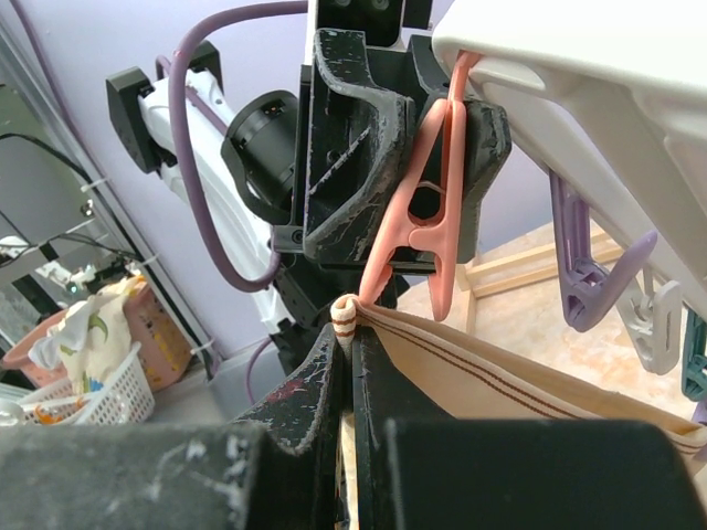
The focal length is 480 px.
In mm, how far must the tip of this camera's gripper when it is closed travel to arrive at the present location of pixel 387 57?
127

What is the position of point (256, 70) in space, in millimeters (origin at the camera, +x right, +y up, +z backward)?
(-140, 282, -696)

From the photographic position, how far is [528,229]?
792 mm

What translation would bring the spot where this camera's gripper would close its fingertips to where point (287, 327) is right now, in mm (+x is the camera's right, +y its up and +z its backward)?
(-63, -38, -310)

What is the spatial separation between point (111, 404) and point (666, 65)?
2.507ft

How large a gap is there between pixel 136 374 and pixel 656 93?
2.675 feet

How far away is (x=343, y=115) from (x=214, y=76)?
263 millimetres

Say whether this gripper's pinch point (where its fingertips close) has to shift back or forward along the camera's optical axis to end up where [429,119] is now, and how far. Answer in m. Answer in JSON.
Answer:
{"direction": "back", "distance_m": 0.033}

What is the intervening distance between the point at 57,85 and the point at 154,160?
0.362m

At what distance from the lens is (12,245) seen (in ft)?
2.478

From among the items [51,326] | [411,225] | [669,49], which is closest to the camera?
[669,49]

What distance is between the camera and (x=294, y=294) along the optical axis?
324 millimetres

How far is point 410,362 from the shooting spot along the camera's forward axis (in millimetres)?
141

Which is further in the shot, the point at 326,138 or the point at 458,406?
the point at 326,138

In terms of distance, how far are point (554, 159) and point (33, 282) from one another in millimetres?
1416

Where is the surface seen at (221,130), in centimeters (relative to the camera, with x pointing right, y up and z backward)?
(-10.1, 10.3, -37.1)

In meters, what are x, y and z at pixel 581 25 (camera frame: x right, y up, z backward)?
(0.037, 0.039, -0.076)

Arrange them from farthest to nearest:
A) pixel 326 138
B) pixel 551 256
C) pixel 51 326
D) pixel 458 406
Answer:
pixel 51 326 → pixel 551 256 → pixel 326 138 → pixel 458 406

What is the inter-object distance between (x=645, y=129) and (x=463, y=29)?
0.045 meters

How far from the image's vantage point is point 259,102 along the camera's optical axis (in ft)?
0.915

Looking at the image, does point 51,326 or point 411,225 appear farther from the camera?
point 51,326

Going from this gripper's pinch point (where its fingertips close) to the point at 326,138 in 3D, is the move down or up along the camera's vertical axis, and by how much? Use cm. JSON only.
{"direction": "up", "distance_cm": 7.1}

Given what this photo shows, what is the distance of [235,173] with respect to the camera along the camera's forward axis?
11.53 inches

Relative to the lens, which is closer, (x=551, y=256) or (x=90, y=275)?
(x=551, y=256)

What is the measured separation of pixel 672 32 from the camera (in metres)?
0.062

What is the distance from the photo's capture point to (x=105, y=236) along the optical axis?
2.492ft

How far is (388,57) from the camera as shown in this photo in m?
0.208
